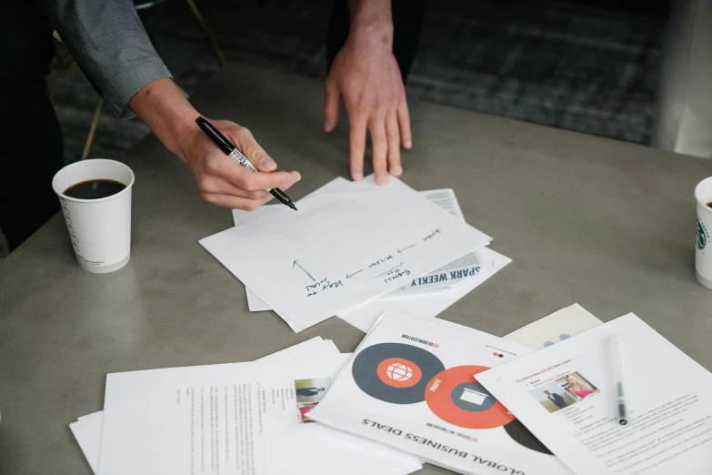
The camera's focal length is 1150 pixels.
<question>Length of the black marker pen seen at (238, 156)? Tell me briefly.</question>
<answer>Roughly 5.4 inches.</answer>
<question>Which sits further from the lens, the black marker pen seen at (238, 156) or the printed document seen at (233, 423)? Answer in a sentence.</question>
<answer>The black marker pen is farther.</answer>
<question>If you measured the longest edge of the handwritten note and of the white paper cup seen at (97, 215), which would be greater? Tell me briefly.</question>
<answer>Larger one: the handwritten note.</answer>
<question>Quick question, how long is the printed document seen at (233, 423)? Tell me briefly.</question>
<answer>10.6 inches.</answer>
